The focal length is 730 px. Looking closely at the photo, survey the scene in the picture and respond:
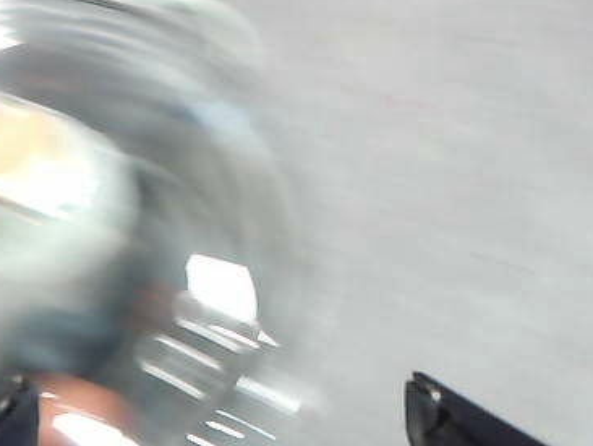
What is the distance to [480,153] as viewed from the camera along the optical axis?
0.538 m

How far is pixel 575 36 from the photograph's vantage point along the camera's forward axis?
60.7 cm

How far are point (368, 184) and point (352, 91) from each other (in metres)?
0.075

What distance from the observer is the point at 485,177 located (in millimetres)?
530

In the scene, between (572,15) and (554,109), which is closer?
(554,109)

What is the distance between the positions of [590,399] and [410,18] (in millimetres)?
300

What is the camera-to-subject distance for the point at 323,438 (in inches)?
16.62

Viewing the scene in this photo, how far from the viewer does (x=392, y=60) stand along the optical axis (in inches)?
21.92

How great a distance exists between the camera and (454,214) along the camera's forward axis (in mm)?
510

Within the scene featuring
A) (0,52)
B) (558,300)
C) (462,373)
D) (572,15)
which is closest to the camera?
(0,52)

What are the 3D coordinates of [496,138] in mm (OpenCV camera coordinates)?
(142, -60, 547)

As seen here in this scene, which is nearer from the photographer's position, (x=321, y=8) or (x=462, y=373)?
(x=462, y=373)

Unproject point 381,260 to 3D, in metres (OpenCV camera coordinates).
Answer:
(0.055, 0.024, 0.482)

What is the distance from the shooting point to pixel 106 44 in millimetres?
344

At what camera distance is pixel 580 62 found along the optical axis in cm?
59.7

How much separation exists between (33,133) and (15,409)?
0.155m

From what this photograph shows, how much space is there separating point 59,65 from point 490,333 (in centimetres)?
30.7
